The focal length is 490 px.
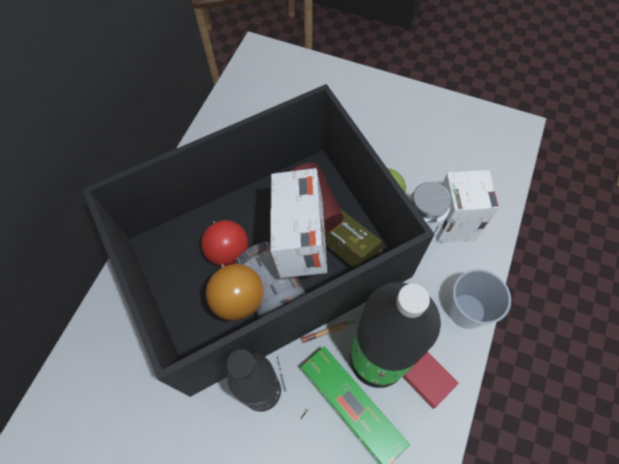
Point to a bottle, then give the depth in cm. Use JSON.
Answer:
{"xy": [253, 380], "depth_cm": 57.3}

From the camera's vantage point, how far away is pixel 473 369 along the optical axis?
75.7 cm

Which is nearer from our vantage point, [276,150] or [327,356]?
[327,356]

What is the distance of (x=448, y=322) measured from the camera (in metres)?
0.789

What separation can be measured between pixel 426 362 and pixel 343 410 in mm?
145

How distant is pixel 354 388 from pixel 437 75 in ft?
5.564

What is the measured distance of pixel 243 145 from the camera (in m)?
0.792

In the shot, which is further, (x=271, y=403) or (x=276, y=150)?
(x=276, y=150)

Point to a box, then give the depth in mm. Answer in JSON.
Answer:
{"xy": [468, 205], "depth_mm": 739}

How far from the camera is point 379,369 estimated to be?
0.617 m

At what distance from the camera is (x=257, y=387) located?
0.591 meters

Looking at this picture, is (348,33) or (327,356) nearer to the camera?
(327,356)

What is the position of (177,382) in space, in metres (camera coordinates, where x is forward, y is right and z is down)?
(0.642, -0.172, 0.195)

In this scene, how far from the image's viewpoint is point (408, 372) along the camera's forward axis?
28.89 inches

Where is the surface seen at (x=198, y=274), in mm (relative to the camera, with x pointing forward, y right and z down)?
(825, -185, 70)

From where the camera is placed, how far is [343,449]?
0.711 meters

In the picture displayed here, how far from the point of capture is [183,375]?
629 mm

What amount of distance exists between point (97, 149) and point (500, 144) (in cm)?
76.1

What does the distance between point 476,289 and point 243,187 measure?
43.7cm
